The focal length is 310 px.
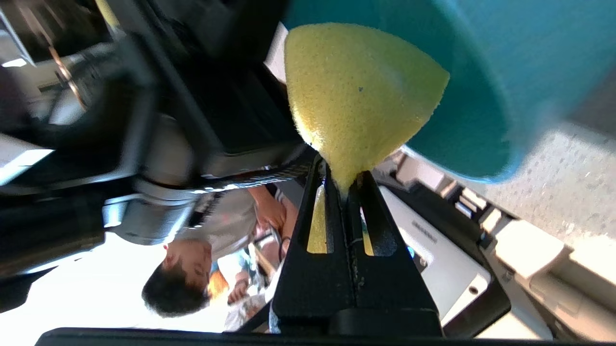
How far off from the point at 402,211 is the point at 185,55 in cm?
36.8

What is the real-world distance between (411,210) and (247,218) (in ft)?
3.33

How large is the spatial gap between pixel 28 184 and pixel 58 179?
10 mm

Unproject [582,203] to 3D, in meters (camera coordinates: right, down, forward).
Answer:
(0.237, 0.025, 0.265)

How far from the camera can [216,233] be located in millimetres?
1331

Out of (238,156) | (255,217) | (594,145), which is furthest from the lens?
(255,217)

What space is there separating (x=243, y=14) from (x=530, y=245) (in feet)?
3.91

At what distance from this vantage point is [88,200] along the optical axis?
0.15 metres

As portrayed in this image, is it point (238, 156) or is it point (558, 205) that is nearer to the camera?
point (238, 156)

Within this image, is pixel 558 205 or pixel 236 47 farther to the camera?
pixel 558 205

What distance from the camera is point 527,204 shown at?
0.30 m

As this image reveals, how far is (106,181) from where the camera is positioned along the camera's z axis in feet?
0.51

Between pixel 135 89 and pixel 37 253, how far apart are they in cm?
8.9

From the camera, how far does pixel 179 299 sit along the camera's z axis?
1128 millimetres

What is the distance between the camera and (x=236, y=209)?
1.30m

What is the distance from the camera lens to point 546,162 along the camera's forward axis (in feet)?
0.89

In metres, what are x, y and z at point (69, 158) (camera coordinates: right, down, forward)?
(-0.110, -0.007, 0.141)

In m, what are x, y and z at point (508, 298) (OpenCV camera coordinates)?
(0.248, 0.153, 0.379)

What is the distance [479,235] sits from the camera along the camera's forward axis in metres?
0.47

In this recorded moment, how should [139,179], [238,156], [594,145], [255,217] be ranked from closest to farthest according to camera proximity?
[238,156] → [139,179] → [594,145] → [255,217]

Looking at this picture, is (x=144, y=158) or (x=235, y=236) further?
(x=235, y=236)

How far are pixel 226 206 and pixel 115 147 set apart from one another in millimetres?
1142

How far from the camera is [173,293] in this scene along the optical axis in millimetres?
1133
